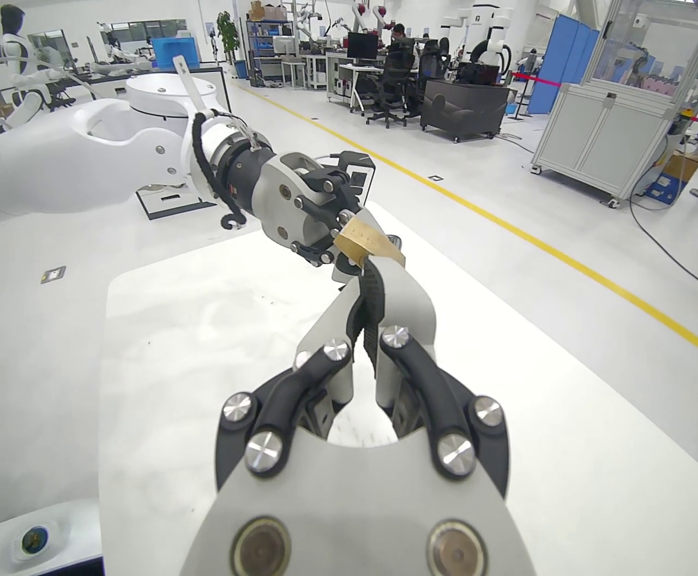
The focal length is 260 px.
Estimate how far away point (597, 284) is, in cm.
145.3
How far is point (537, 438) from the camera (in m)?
0.287
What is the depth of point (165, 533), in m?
0.227
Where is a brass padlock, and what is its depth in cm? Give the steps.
Position in the image: (369, 240)
Edge pixels: (358, 266), (384, 234)
Size in pixels = √((384 − 358)² + (266 − 234)²) = 41 px
True size ≈ 3.0 cm
Depth = focal length × true size / size in pixels = 260 × 3.0 / 41 = 19.0 cm
